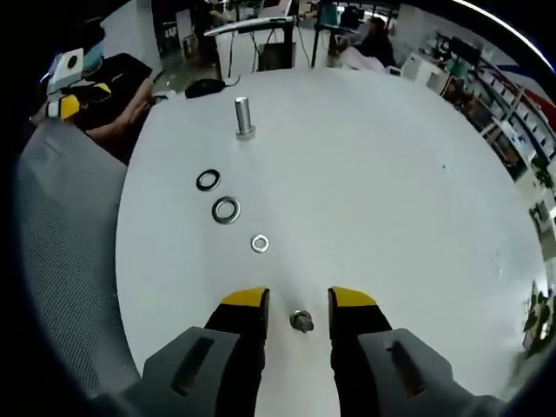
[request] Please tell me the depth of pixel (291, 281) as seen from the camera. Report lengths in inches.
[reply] 6.9 inches
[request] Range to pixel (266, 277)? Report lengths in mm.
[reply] 177 millimetres
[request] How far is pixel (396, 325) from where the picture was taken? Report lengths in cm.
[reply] 14.9 centimetres
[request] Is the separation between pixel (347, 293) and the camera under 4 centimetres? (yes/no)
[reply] no
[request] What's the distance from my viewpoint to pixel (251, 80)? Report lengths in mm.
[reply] 415 millimetres
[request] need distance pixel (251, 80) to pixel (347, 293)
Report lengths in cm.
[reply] 53.5 centimetres
